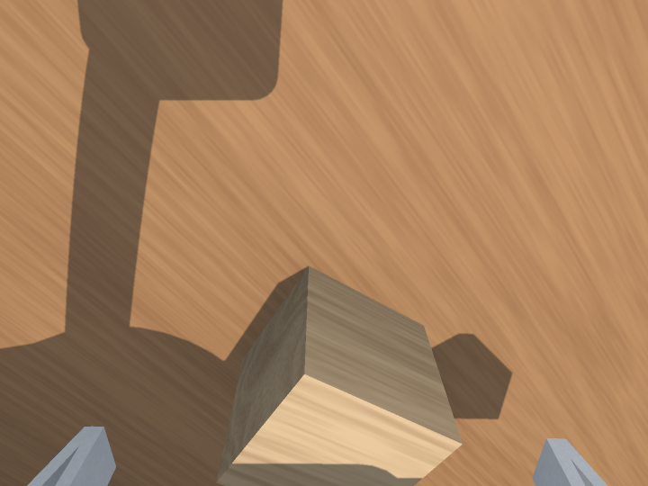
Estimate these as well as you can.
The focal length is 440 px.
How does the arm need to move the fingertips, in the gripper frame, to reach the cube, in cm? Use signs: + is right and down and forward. [0.3, -1.9, 0.0]
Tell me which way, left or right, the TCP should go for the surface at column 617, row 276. right
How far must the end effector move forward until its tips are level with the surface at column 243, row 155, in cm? 4.4
